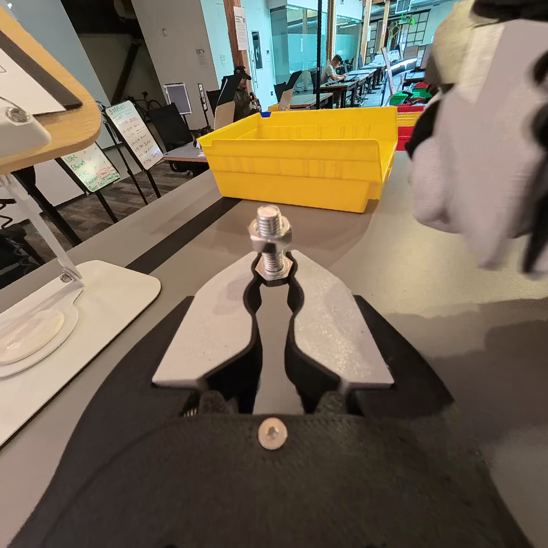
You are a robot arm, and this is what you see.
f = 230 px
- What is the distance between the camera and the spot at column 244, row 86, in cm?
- Looks like 279.3 cm.
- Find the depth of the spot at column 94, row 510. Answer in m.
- Its depth is about 0.039 m.
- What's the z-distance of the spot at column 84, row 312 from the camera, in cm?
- About 25.7 cm from the camera.
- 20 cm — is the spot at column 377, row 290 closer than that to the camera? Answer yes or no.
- no
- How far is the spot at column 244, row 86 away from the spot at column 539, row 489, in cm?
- Close to 362.2 cm.
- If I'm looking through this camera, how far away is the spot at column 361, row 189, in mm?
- The camera is 320 mm from the spot at column 361, row 189.
